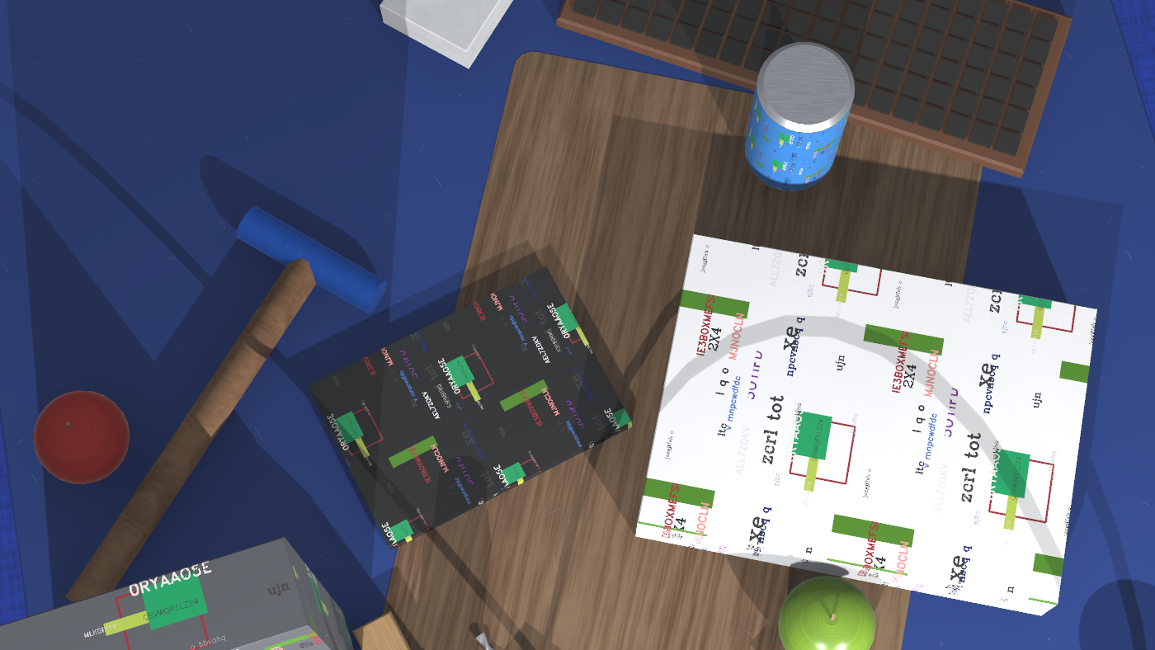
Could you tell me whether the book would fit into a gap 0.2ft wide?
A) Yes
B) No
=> B
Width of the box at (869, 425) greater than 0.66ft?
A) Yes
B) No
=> A
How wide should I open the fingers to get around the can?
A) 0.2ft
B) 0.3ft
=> A
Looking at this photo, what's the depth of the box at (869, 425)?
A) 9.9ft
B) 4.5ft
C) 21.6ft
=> B
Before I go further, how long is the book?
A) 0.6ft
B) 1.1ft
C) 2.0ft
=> A
